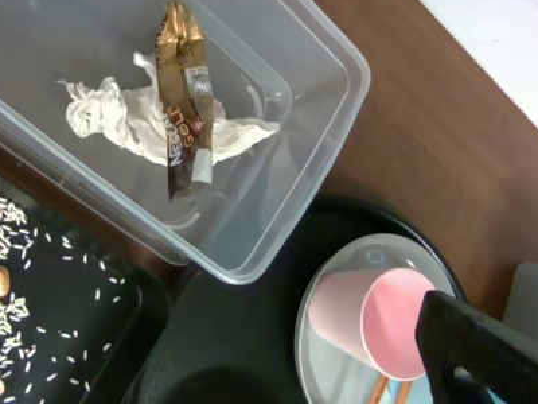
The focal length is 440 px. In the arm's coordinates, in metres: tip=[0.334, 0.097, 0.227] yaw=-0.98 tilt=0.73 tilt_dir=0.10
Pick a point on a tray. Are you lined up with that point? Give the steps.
Tray: pixel (114, 321)
Spot straight below the gripper: (78, 263)
Offset right in the picture ~ 0.028 m
Offset up in the picture ~ -0.041 m
Picture right, in the arm's axes = (cos(yaw), sin(yaw)) = (cos(-0.98), sin(-0.98)) = (0.557, -0.830)
Picture up, in the arm's axes = (-sin(yaw), cos(yaw)) = (0.830, 0.557)
Move = offset right * picture right + offset up * picture up = 0.028 * (0.557, -0.830) + (-0.041) * (0.830, 0.557) = (-0.018, -0.046) m
Target = tip + move = (0.334, 0.097) + (-0.018, -0.046) = (0.316, 0.051) m
Length of the move = sqrt((-0.018)**2 + (-0.046)**2) = 0.049 m
Lined up (within 0.02 m)? 0.049 >= 0.02, so no
